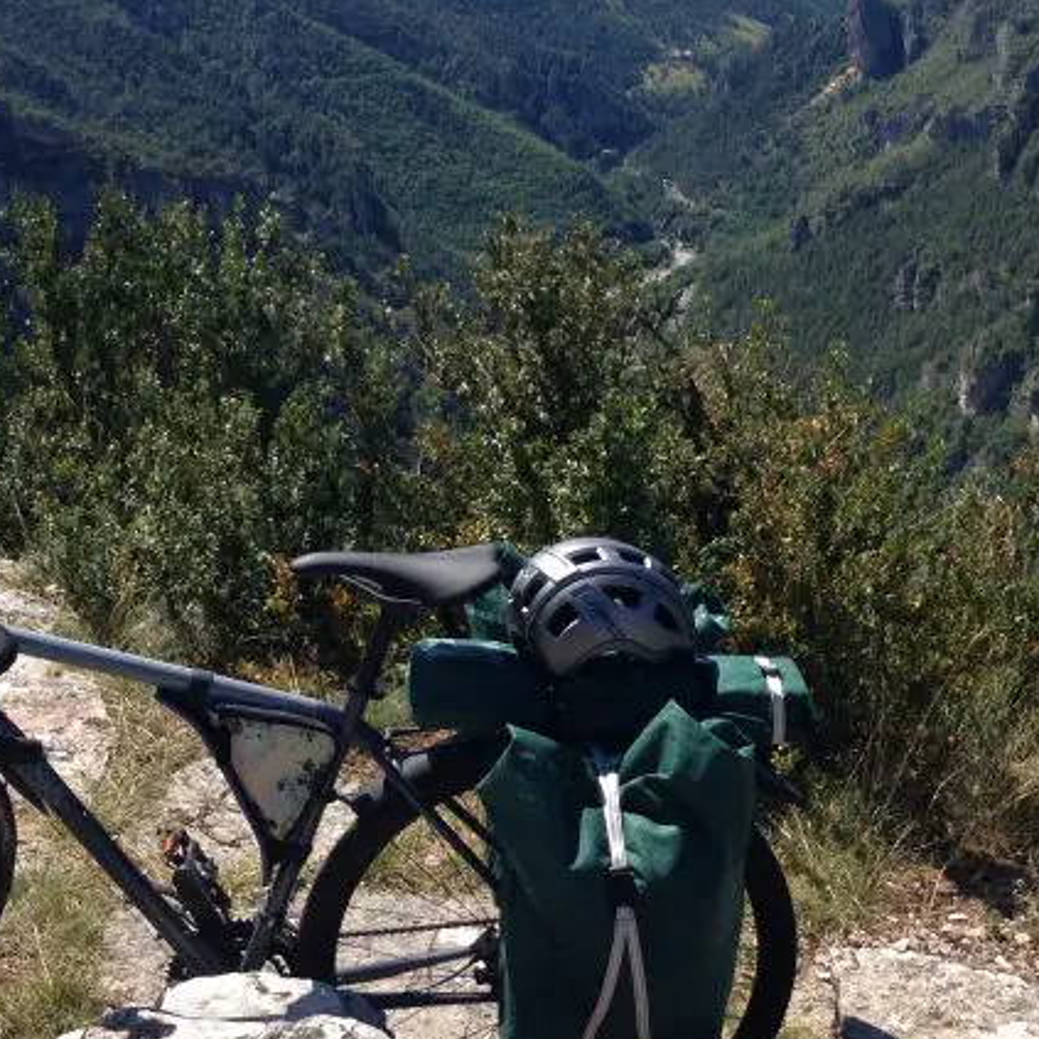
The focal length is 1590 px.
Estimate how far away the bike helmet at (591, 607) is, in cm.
328.7
